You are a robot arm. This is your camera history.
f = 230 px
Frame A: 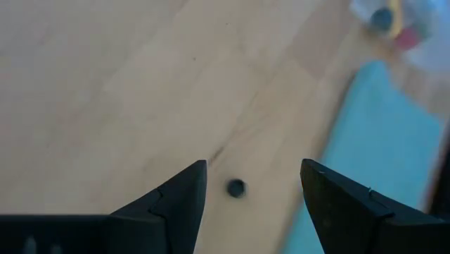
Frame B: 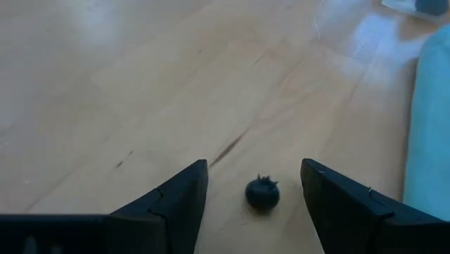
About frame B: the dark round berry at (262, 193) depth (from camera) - 11.5 cm
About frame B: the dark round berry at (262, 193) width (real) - 1.7 cm
